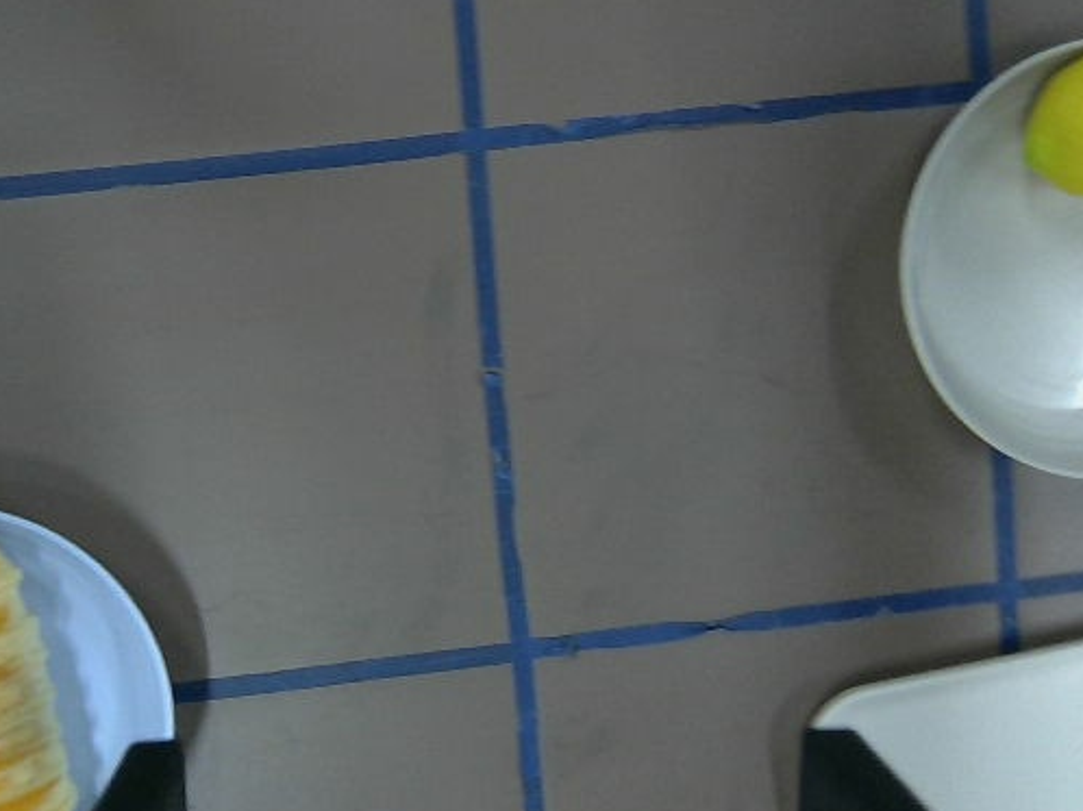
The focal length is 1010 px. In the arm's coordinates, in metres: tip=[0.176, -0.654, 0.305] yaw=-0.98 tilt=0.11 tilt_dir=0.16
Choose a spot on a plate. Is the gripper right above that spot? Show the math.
Plate: at (999, 248)
Going straight down, the gripper lands at: (410, 509)
Error right in the image: about 0.274 m
Error up in the image: about 0.115 m
Image right, in the arm's axes = (cos(yaw), sin(yaw)) = (cos(-0.98), sin(-0.98)) = (0.557, -0.830)
Image up, in the arm's axes = (-sin(yaw), cos(yaw)) = (0.830, 0.557)
Move = error right * image right + error up * image up = 0.274 * (0.557, -0.830) + 0.115 * (0.830, 0.557) = (0.248, -0.163) m
New position = tip + move = (0.176, -0.654) + (0.248, -0.163) = (0.424, -0.817) m
Length of the move = sqrt(0.248^2 + (-0.163)^2) = 0.297 m
Lined up (within 0.02 m)? 0.297 >= 0.02, so no
